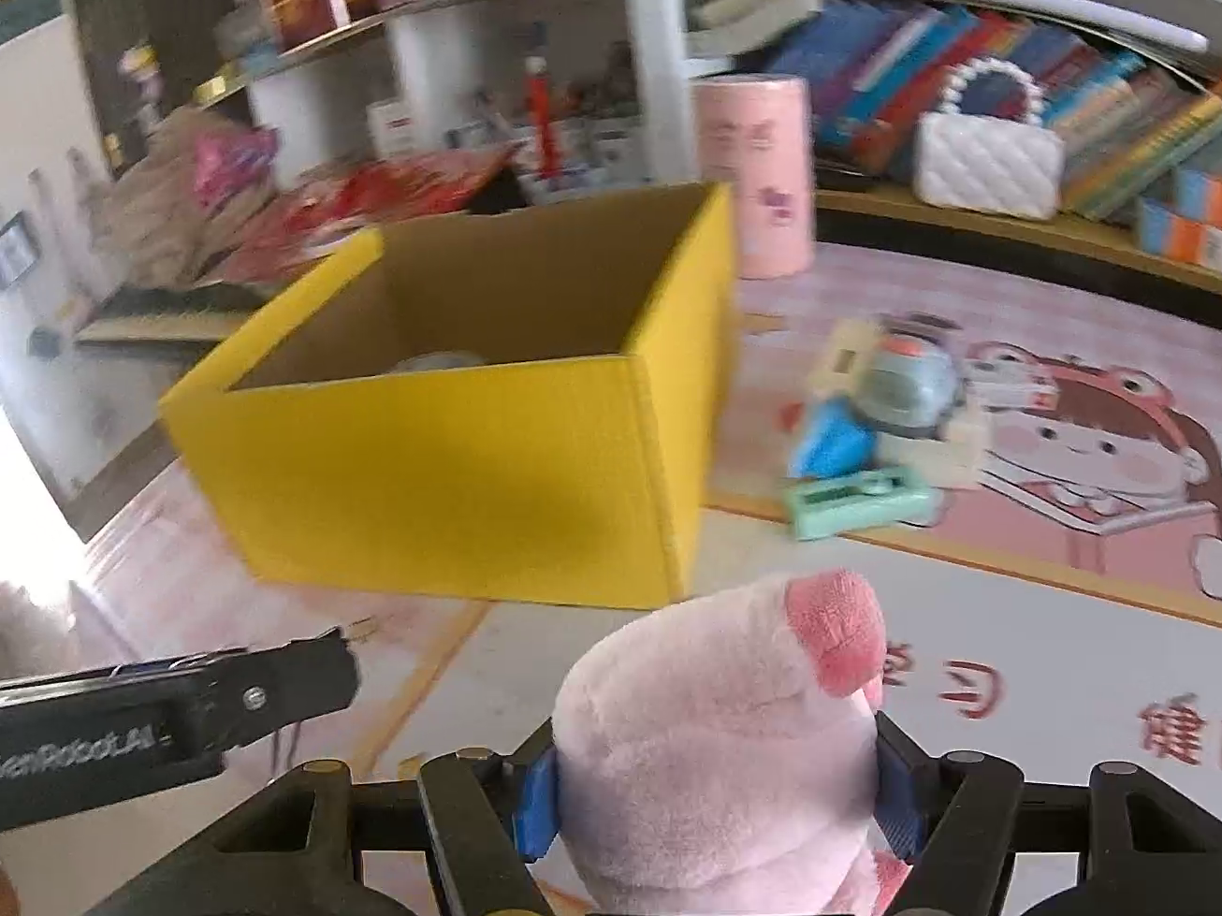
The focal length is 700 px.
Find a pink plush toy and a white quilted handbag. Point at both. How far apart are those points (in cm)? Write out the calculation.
Pink plush toy: at (713, 732), depth ~ 10.6 cm
White quilted handbag: at (999, 167), depth ~ 48.7 cm
Difference across the image ~ 42.8 cm
Depth difference = 48.7 - 10.6 = 38.1 cm
Total distance = sqrt(difference across the image**2 + depth difference**2) = sqrt(42.8**2 + 38.1**2) = 57.3 cm
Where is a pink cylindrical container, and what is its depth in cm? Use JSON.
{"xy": [754, 120], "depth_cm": 43.3}
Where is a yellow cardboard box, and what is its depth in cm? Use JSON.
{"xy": [546, 474], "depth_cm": 24.1}
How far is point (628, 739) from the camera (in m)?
0.11
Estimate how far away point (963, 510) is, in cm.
31.9
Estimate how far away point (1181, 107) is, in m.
0.41
